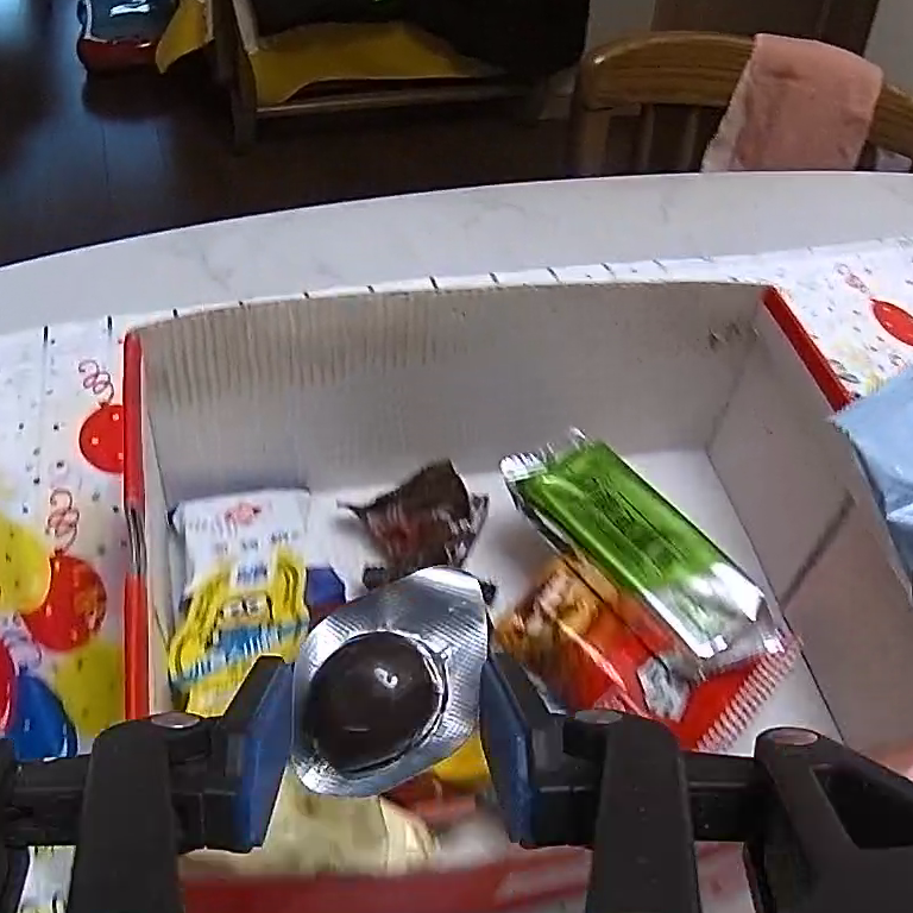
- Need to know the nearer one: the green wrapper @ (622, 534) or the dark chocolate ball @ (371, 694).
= dark chocolate ball
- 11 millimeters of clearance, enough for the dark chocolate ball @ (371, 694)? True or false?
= False.
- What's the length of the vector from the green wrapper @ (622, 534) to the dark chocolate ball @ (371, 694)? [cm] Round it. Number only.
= 23
